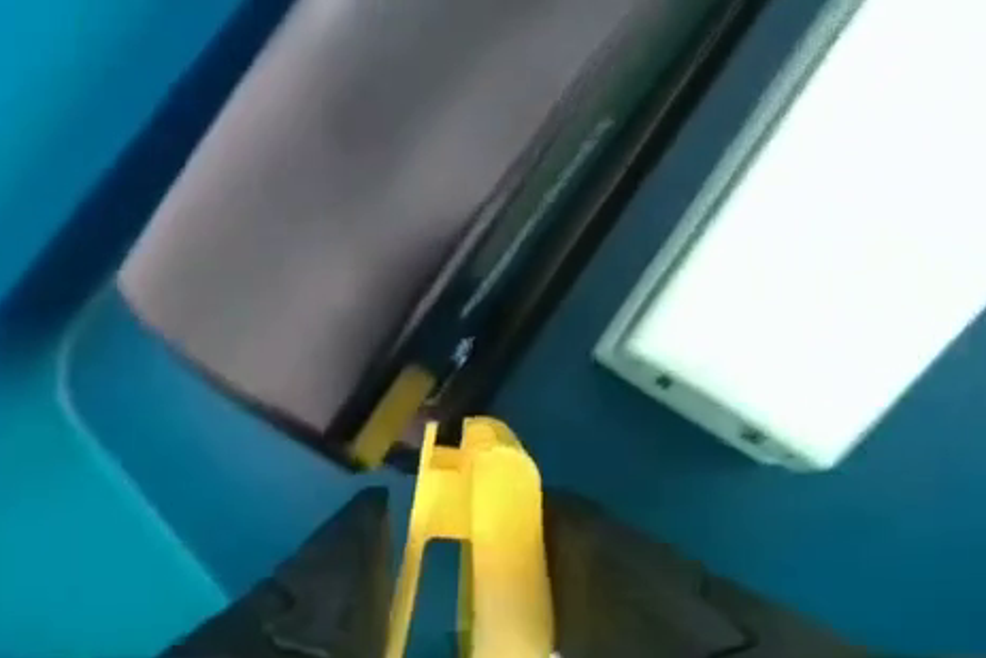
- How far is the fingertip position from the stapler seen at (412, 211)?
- It's 5.9 centimetres.
